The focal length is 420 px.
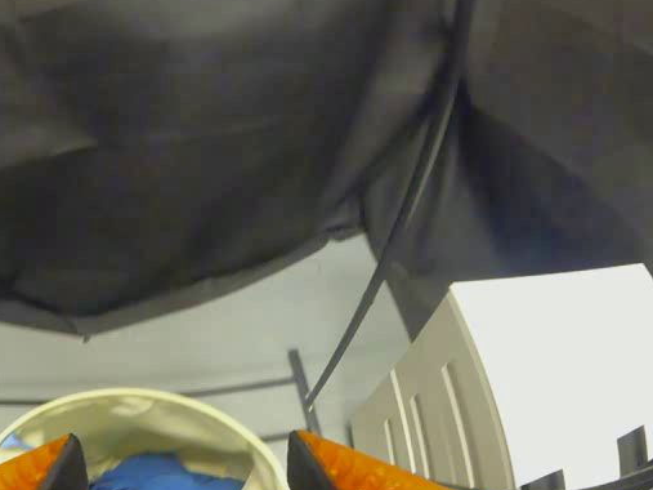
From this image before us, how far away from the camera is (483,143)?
3.185 ft

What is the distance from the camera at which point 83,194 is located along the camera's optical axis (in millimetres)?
745

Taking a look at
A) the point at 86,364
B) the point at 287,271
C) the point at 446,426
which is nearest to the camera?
the point at 446,426

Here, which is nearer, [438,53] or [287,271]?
[438,53]

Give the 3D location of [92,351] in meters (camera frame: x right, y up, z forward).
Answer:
(-0.565, -0.306, 0.866)

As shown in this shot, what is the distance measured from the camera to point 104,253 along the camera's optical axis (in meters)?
0.85

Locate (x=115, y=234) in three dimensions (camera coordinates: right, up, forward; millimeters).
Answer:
(-472, 31, 839)

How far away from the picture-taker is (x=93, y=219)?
31.22 inches

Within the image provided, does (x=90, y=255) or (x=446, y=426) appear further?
(x=90, y=255)

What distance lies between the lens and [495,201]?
3.252 feet

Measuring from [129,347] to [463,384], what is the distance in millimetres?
794

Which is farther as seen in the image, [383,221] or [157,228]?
[383,221]

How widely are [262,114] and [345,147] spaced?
27.9cm

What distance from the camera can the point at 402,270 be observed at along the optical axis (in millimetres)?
1270

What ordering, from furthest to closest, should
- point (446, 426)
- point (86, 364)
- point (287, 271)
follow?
point (287, 271) → point (86, 364) → point (446, 426)

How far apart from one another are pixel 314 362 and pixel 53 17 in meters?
1.04

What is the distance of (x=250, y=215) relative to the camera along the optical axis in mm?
1024

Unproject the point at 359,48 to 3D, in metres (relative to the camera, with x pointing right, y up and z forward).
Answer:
(0.121, 0.533, 0.908)

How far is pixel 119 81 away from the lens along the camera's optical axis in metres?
0.66

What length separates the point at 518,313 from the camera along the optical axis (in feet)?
1.70

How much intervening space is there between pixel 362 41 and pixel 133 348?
1032mm

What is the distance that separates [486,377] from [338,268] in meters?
0.81

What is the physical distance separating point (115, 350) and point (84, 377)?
0.371 ft
